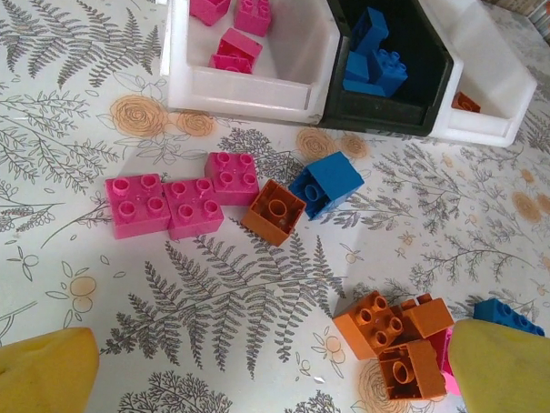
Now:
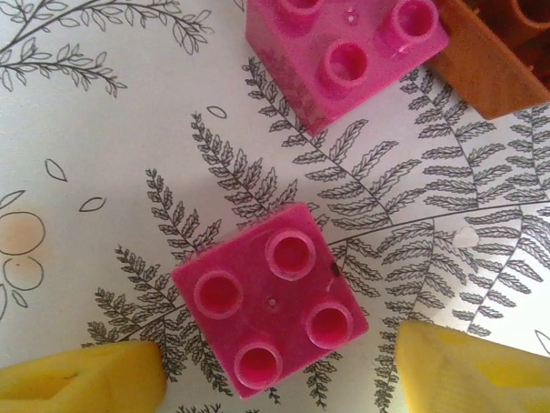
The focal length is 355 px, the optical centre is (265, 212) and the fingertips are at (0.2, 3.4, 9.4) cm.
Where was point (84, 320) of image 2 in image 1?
[109, 327]
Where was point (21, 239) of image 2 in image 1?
[83, 289]
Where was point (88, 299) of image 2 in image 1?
[112, 317]
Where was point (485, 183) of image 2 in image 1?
[283, 271]
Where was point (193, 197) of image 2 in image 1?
[164, 273]
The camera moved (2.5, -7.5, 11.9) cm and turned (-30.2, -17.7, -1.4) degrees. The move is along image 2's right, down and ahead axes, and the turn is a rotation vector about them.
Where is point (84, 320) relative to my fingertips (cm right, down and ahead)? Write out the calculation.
In image 1: (109, 327)
Lens distortion: small
With the camera's turn undone = (109, 327) rotated by (30.2, 17.7, 1.4) degrees = (231, 130)
Shift in y = 130 - 320 = -190 px
Pixels from centre = 130 - 212 = -82 px
Depth = (focal length × move down - pixels from centre × move ahead) / shift = (355 × (-7.5) - (-82) × 11.9) / (-190) = (-2662.5 - (-975.8)) / (-190) = -1686.7 / (-190) = 8.9 cm
Right of the camera = (x - centre x) × depth / focal length = (84 - 265) × 8.9 / 355 = -4.5 cm
Down from the camera = (y - centre y) × depth / focal length = (320 - 212) × 8.9 / 355 = 2.7 cm
From the fingertips = (right, down, depth) - fingertips = (-4.5, 2.7, 8.9) - (0.2, 3.4, 9.4) = (-4.7, -0.7, -0.5) cm
Would closing now pinch that exact spot? maybe
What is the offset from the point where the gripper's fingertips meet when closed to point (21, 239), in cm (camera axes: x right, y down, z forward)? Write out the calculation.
In image 1: (83, 289)
Lens distortion: small
With the camera's turn undone = (83, 289) rotated by (30.2, 17.7, 1.4) degrees = (205, 94)
Shift in x = 205 - 21 = 184 px
Pixels from centre = 205 - 265 = -60 px
Depth = (focal length × move right - pixels from centre × move ahead) / shift = (355 × 2.5 - (-60) × 11.9) / 184 = (887.5 - (-714)) / 184 = 1601.5 / 184 = 8.7 cm
Right of the camera = (x - centre x) × depth / focal length = (21 - 265) × 8.7 / 355 = -6.0 cm
Down from the camera = (y - centre y) × depth / focal length = (239 - 212) × 8.7 / 355 = 0.7 cm
From the fingertips = (right, down, depth) - fingertips = (-6.0, 0.7, 8.7) - (0.2, 3.4, 9.4) = (-6.2, -2.7, -0.7) cm
Would closing now pinch that exact spot? no
